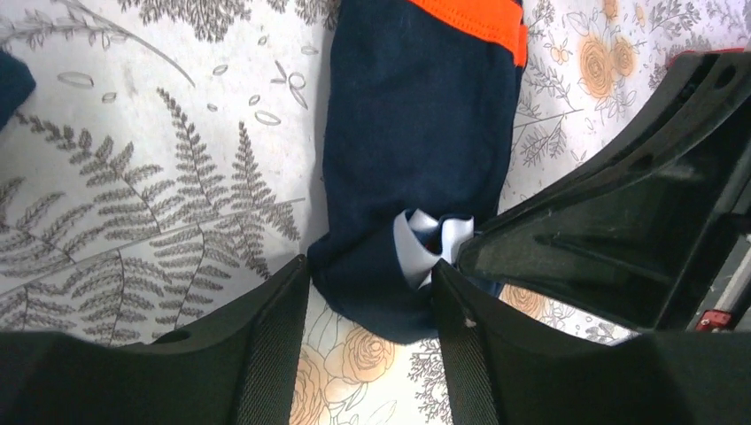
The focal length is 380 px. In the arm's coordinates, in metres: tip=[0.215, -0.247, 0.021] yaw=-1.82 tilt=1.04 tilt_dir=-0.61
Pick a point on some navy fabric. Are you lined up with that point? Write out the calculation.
Navy fabric: at (426, 81)
Spot straight below the gripper: (371, 264)
Gap right in the image ≈ 0.023 m
Gap up in the image ≈ 0.077 m
Image right, in the arm's axes = (cos(yaw), sin(yaw)) = (cos(-1.82), sin(-1.82)) = (-0.247, -0.969)
Image up, in the arm's axes = (-sin(yaw), cos(yaw)) = (0.969, -0.247)
Move = gap right × image right + gap up × image up = 0.023 × (-0.247, -0.969) + 0.077 × (0.969, -0.247) = (0.069, -0.041) m
Goal = tip + move = (0.215, -0.247) + (0.069, -0.041) = (0.284, -0.288) m
Distance to move = √(0.069² + (-0.041)²) = 0.080 m
Lined up (within 0.02 m)? 0.080 ≥ 0.02, so no
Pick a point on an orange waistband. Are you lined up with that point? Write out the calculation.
Orange waistband: at (491, 30)
Spot straight below the gripper: (371, 264)
Gap right in the image ≈ 0.053 m
Gap up in the image ≈ 0.104 m
Image right, in the arm's axes = (cos(yaw), sin(yaw)) = (cos(-1.82), sin(-1.82)) = (-0.247, -0.969)
Image up, in the arm's axes = (-sin(yaw), cos(yaw)) = (0.969, -0.247)
Move = gap right × image right + gap up × image up = 0.053 × (-0.247, -0.969) + 0.104 × (0.969, -0.247) = (0.088, -0.077) m
Goal = tip + move = (0.215, -0.247) + (0.088, -0.077) = (0.303, -0.324) m
Distance to move = √(0.088² + (-0.077)²) = 0.117 m
Lined up (within 0.02 m)? 0.117 ≥ 0.02, so no
